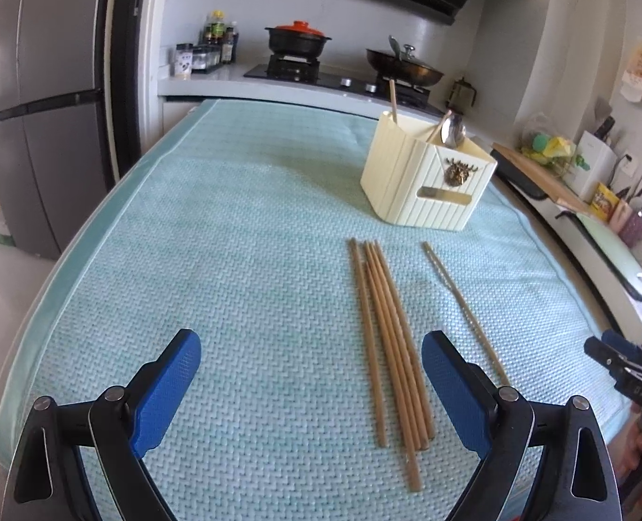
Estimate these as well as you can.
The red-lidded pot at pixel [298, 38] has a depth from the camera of 77.8 cm.
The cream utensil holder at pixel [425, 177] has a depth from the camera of 33.6 cm.
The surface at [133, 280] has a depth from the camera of 23.1 cm.
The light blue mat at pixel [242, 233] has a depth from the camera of 31.4 cm.
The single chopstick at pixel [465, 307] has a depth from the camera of 29.4 cm.
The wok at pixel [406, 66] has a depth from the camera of 81.9 cm.
